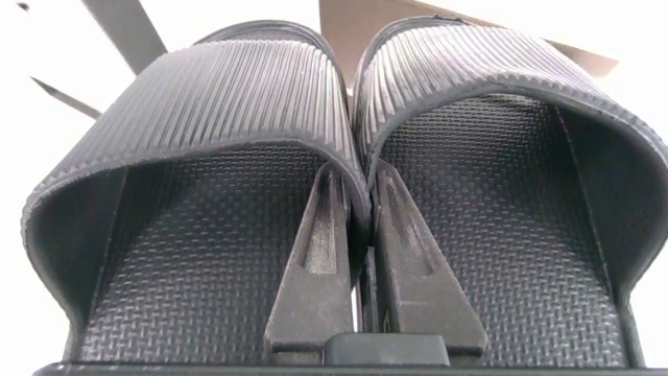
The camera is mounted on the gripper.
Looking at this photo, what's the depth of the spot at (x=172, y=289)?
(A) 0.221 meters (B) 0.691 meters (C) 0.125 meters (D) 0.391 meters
(C) 0.125 meters
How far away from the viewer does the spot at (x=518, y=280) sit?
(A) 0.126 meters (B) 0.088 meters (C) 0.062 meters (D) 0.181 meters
(A) 0.126 meters
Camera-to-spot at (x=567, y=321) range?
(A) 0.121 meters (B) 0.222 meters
(A) 0.121 meters
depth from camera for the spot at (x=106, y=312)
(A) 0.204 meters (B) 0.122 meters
(B) 0.122 meters
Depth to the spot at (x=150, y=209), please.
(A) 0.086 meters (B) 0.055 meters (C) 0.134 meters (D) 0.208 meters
(C) 0.134 meters
